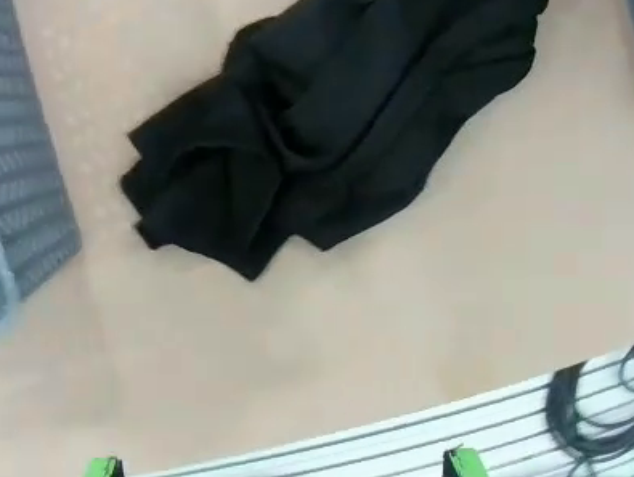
<question>Depth of the black garment at pixel (352, 93) from the viewer (centimetres)?</question>
<answer>32.6 cm.</answer>
<question>Depth of the point at (572, 419) from the viewer (centimetres)?</question>
<answer>59.4 cm.</answer>
<question>Depth of the point at (594, 296) from the viewer (centimetres)?</question>
<answer>42.2 cm.</answer>
<question>Depth of the point at (188, 28) from the viewer (centimetres)?</question>
<answer>37.5 cm.</answer>
<question>Depth of the point at (307, 305) from the viewer (centimetres)?</question>
<answer>42.0 cm.</answer>
<question>Depth of the point at (28, 436) from the viewer (centimetres)?</question>
<answer>44.5 cm.</answer>
